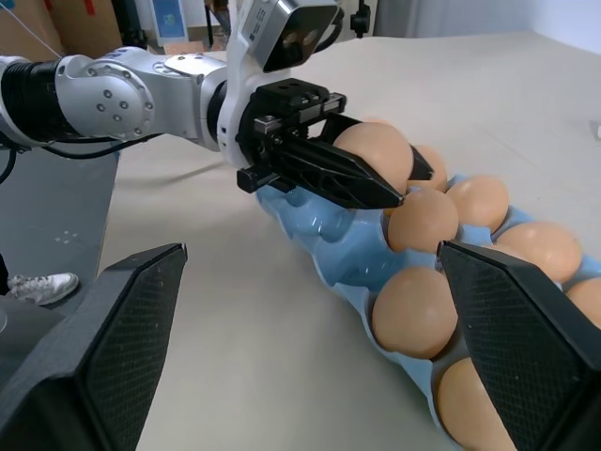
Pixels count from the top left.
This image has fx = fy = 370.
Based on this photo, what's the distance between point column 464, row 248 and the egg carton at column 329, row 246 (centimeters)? 12.6
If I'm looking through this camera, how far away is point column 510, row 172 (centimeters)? 36.3
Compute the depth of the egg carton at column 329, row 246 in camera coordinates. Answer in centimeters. 21.6
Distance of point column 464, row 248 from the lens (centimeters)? 9.3
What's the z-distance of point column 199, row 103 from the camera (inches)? 9.5
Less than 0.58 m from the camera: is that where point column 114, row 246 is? Yes
